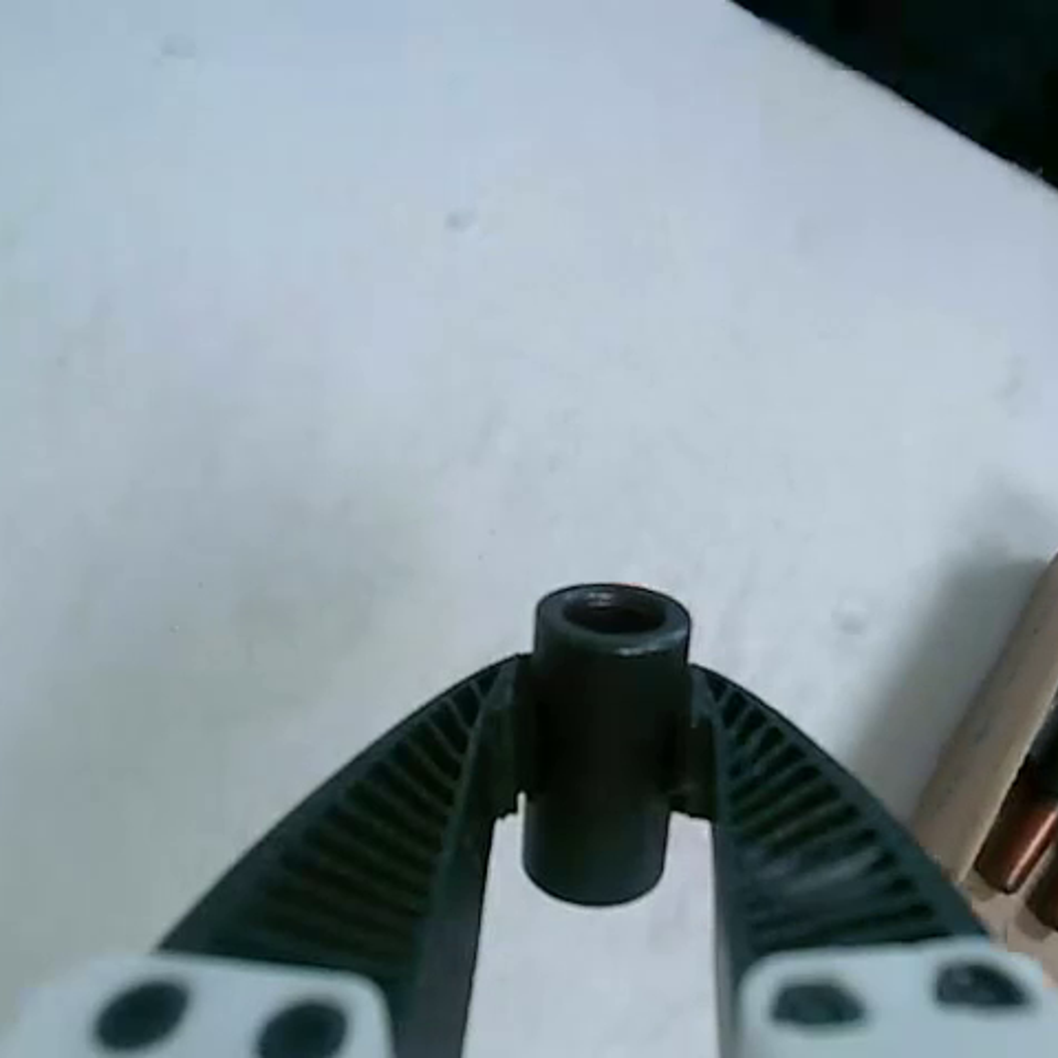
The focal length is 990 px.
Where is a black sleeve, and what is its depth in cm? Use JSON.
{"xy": [609, 761], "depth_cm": 12.6}
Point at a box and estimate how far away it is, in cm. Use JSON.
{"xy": [1017, 686], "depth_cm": 28.7}
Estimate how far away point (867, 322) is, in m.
0.39
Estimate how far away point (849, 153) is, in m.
0.44
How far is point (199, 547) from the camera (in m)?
0.29
